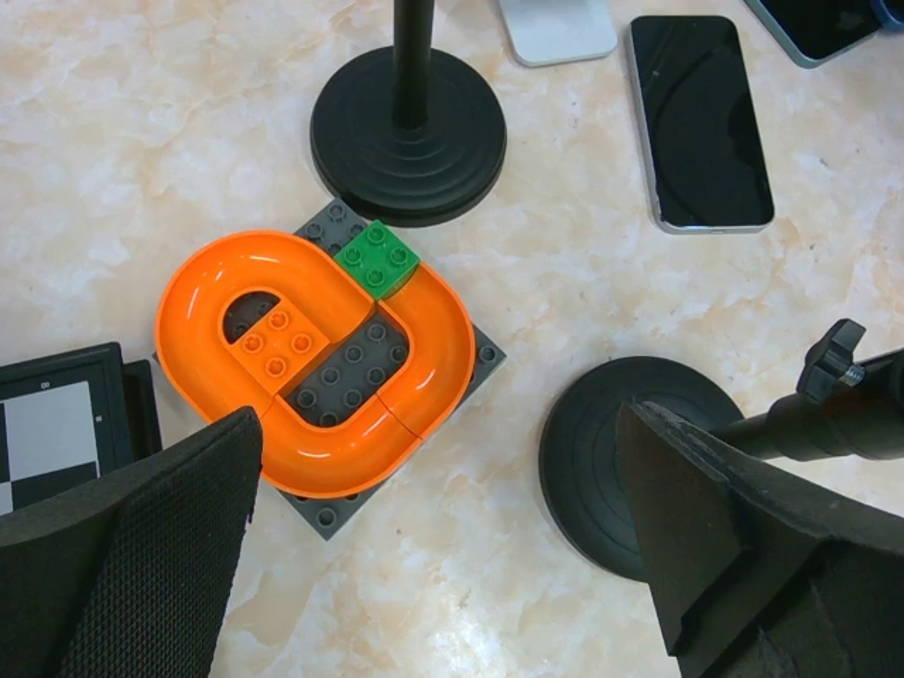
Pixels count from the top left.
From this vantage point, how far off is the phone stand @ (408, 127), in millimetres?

336 mm.

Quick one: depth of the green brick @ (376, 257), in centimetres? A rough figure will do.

31 cm.

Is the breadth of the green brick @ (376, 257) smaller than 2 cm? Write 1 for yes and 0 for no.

0

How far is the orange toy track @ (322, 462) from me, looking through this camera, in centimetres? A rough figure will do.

28 cm.

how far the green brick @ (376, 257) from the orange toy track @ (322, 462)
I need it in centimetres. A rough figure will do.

10 cm.

